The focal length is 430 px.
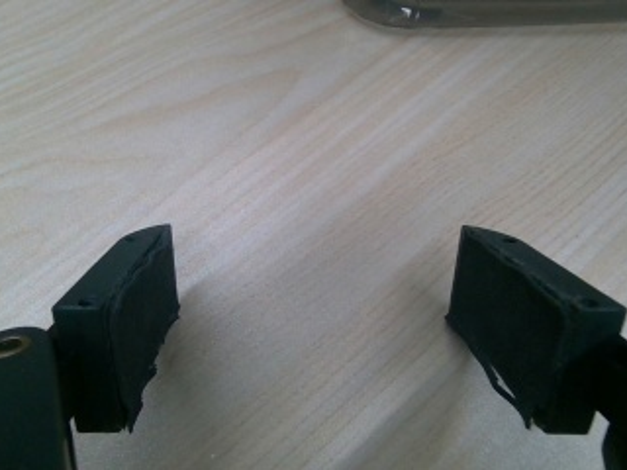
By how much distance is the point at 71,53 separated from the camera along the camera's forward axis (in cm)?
14.6

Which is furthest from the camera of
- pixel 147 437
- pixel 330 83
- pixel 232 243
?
pixel 330 83

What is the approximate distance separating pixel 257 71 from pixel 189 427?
0.378 feet

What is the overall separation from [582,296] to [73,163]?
0.131 metres

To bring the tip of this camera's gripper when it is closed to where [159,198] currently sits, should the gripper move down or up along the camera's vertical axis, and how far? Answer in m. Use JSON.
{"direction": "up", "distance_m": 0.018}

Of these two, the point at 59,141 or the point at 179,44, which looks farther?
the point at 179,44

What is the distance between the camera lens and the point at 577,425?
7.0 cm

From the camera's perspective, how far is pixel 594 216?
129 mm

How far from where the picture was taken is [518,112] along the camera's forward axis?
0.147 meters

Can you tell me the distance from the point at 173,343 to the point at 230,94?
8.5cm

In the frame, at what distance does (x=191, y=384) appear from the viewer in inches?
3.83

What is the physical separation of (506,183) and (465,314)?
5.8 centimetres

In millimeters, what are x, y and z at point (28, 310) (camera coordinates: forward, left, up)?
(102, 72, -19)

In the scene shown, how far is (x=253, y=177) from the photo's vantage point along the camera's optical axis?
12.6cm

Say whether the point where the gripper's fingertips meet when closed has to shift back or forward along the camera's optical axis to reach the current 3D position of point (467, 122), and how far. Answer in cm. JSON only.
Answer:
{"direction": "forward", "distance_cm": 3.0}

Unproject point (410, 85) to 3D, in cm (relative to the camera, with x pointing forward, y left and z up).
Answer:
(15.0, -3.3, 5.2)

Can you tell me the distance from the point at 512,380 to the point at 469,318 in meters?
0.016

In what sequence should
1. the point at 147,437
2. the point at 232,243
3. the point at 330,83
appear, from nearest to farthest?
the point at 147,437 → the point at 232,243 → the point at 330,83

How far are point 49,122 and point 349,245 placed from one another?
104 mm

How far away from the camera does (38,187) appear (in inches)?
4.68

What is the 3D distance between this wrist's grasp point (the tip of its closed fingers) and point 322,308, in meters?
0.012

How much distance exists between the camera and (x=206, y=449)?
0.299 feet

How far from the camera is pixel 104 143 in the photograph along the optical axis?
12.8cm

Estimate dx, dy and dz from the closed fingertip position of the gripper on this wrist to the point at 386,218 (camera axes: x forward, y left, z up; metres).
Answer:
(0.010, -0.020, 0.012)

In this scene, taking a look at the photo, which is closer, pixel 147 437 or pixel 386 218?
pixel 147 437

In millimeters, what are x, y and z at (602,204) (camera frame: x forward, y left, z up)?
(131, -85, 9)

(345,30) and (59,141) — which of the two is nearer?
(59,141)
